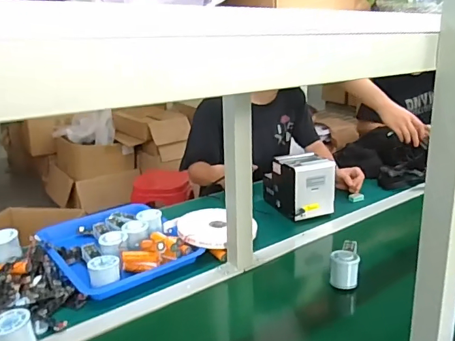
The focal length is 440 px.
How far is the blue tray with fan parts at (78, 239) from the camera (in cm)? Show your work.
Endpoints: (36, 234), (204, 251)
Real size ≈ 37.4 cm
Size in the image = √((204 − 36)² + (251 − 234)²) = 169 px
Depth = focal length × real size ÷ size in the image = 440 × 37.4 ÷ 169 = 97.4 cm
